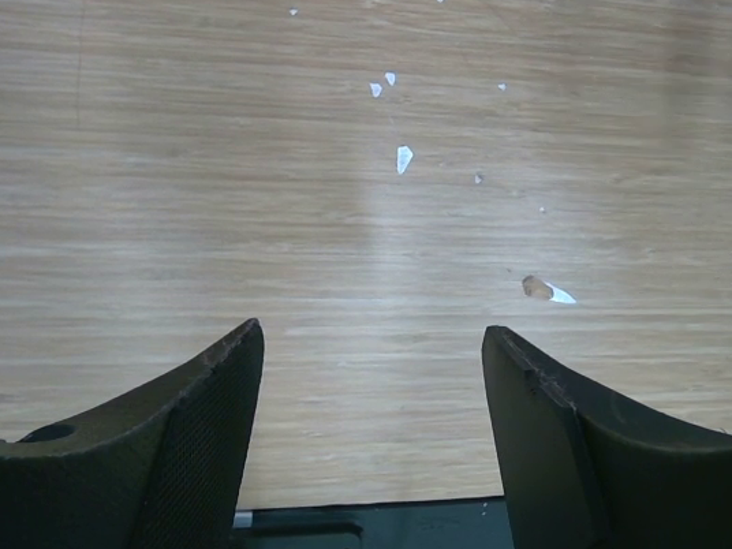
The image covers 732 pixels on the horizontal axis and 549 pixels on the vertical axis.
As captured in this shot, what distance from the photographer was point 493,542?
367 mm

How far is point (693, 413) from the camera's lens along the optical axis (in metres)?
0.366

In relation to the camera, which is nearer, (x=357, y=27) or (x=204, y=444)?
(x=204, y=444)

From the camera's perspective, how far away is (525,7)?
0.299m

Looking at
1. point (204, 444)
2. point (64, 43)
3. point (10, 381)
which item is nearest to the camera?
point (204, 444)

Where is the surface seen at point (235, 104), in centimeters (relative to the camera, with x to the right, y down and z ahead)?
(-7.1, -9.3, 29.5)

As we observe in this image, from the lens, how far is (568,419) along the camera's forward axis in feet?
0.282

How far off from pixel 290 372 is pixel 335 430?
0.160 feet

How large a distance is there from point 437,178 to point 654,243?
5.94 inches

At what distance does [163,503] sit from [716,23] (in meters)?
0.385

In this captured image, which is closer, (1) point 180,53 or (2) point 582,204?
(1) point 180,53

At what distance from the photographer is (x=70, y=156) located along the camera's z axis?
0.955 ft

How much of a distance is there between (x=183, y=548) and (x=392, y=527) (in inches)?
11.77

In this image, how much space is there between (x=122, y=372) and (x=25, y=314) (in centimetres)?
6.1

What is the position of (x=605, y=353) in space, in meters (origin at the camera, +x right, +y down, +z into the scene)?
(0.160, 0.052, 0.349)

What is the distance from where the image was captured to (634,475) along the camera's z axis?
2.53 inches

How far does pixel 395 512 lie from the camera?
35.5 centimetres

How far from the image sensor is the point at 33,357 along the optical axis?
0.311 m

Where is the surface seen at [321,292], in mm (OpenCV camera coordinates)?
(-26, 11, 321)

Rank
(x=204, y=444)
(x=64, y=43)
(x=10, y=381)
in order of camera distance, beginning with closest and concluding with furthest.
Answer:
(x=204, y=444) < (x=64, y=43) < (x=10, y=381)

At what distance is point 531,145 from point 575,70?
5.1 centimetres

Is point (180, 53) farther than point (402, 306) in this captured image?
No

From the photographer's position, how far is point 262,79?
293 mm
